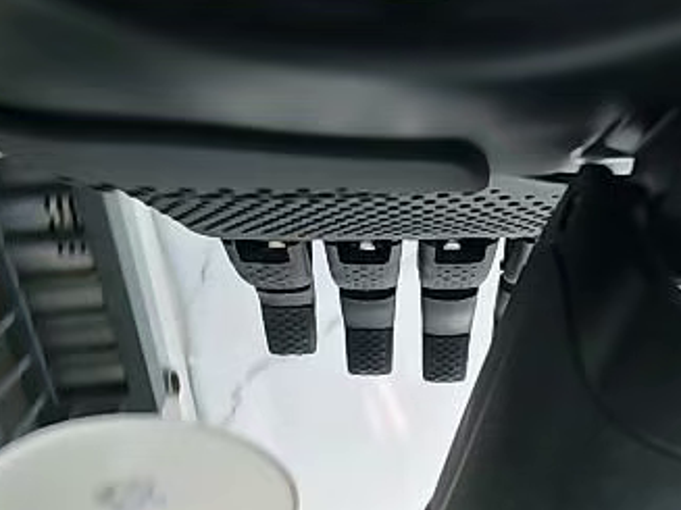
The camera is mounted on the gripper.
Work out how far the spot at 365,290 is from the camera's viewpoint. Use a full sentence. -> In camera coordinates, the spot at 365,290 has a depth of 176 millimeters.
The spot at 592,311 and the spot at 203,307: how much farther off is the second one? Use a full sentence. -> From the camera, the spot at 203,307 is more distant than the spot at 592,311 by 595 millimeters.
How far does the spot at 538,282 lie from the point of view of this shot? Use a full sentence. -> The depth at the spot at 538,282 is 64 millimeters.
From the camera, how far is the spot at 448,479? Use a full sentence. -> The distance from the camera to the spot at 448,479 comes out to 74 millimeters.
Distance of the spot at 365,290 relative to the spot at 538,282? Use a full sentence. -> The segment joining the spot at 538,282 and the spot at 365,290 has a length of 114 millimeters.
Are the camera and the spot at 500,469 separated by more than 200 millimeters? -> no
